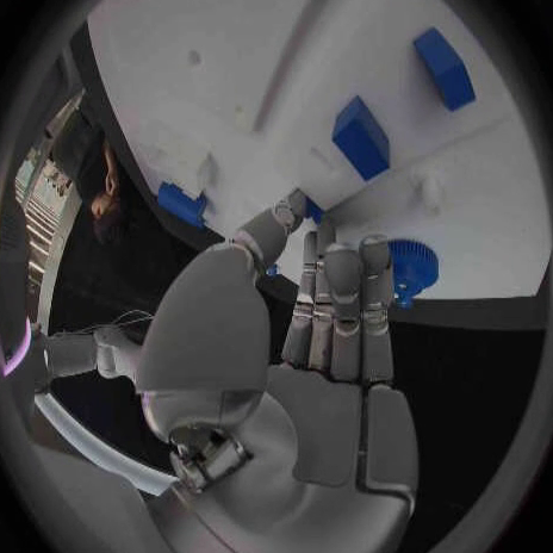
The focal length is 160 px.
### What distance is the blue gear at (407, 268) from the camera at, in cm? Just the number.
10.1

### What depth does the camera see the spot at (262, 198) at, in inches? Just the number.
5.6

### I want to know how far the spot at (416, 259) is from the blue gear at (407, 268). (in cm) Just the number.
1.1

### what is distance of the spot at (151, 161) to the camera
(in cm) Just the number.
11.9

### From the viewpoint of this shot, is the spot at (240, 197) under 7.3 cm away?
No.

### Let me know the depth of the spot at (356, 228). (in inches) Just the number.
4.7

